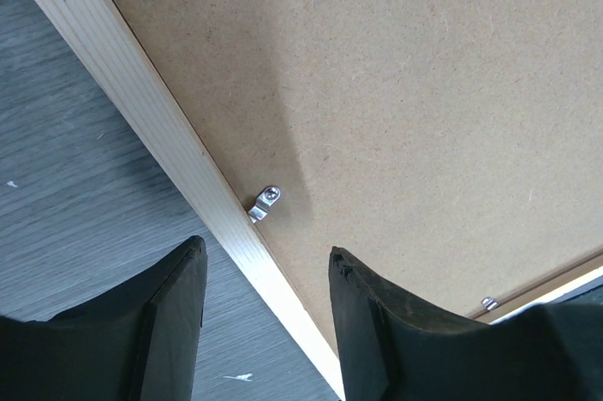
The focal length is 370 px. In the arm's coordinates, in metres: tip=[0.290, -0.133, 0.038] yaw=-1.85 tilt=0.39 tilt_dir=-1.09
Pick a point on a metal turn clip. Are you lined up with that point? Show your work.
Metal turn clip: pixel (265, 203)
Going straight down, the gripper lands at: (255, 218)
Gap right in the image: about 0.006 m
Gap up in the image: about 0.006 m
Image right, in the arm's axes = (cos(yaw), sin(yaw)) = (cos(-1.85), sin(-1.85)) = (-0.276, -0.961)
Image up, in the arm's axes = (-sin(yaw), cos(yaw)) = (0.961, -0.276)
Move = gap right * image right + gap up * image up = 0.006 * (-0.276, -0.961) + 0.006 * (0.961, -0.276) = (0.004, -0.007) m
Target = tip + move = (0.290, -0.133) + (0.004, -0.007) = (0.294, -0.140) m
Distance to move = sqrt(0.004^2 + (-0.007)^2) = 0.008 m
Lined up (within 0.02 m)? 0.008 < 0.02, so yes
